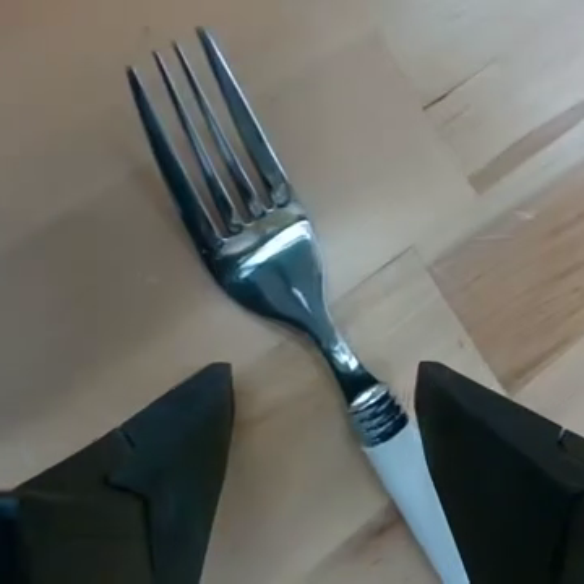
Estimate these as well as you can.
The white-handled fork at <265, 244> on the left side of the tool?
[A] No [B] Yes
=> B
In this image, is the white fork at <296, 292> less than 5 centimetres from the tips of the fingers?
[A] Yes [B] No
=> A
